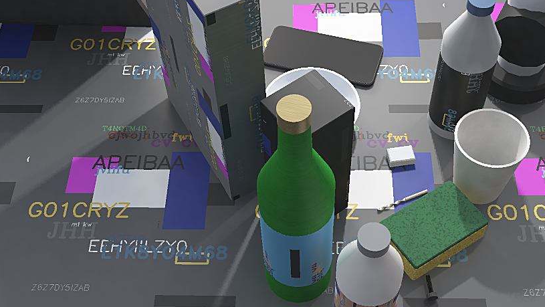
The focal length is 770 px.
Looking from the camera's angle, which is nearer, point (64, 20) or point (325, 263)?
point (325, 263)

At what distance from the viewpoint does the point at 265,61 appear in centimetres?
108.3

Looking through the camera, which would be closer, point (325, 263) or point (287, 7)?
point (325, 263)

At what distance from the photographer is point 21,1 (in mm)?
1054

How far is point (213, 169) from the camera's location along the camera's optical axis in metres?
0.98

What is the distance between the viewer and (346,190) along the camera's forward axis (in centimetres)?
91.3

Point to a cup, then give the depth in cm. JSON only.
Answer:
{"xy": [487, 147], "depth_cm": 94.6}

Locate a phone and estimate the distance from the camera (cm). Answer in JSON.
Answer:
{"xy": [323, 54], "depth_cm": 108.6}

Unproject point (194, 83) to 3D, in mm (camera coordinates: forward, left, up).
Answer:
(862, 86, 78)

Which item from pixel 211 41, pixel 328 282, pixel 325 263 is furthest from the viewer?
pixel 328 282

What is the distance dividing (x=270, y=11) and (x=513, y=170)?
1.482 ft

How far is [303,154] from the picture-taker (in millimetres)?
686

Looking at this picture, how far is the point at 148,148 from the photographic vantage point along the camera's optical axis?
39.85 inches

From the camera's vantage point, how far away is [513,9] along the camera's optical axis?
938 millimetres

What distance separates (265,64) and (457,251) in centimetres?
37.7

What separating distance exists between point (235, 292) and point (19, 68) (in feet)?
1.56

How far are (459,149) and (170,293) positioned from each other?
1.207 ft

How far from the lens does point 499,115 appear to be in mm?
905

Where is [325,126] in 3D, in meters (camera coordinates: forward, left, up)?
(0.780, -0.054, 0.028)

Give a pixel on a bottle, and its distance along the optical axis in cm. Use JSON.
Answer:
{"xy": [368, 278], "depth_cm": 72.0}
